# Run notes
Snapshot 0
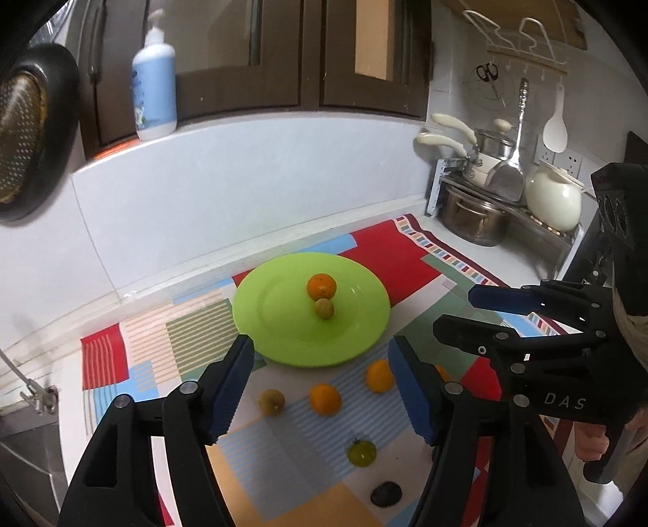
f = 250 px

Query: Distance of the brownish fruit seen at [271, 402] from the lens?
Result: 22.2cm
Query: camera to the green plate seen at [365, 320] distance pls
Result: 32.6cm
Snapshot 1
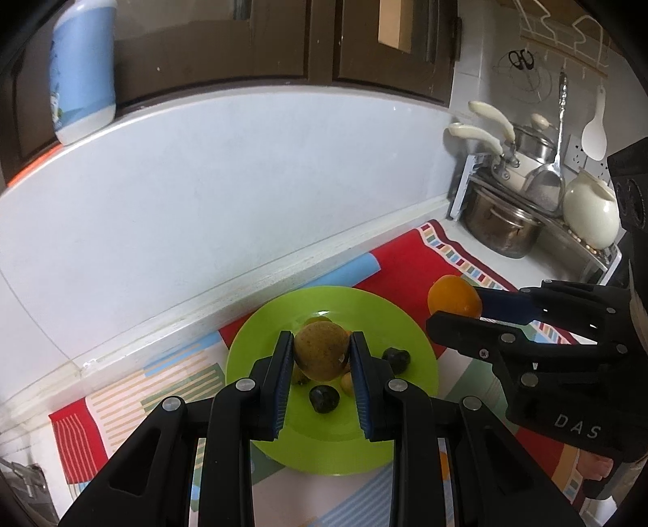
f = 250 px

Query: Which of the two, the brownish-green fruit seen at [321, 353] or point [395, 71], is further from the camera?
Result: point [395, 71]
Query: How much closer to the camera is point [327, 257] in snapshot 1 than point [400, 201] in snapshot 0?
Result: 23.6cm
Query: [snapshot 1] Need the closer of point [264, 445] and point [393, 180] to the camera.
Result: point [264, 445]
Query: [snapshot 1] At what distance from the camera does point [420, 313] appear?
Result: 31.4cm
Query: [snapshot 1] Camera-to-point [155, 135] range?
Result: 13.1cm
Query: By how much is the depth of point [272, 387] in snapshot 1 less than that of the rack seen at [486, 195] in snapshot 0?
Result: 37.7cm
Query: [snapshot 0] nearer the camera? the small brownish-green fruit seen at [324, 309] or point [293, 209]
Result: the small brownish-green fruit seen at [324, 309]
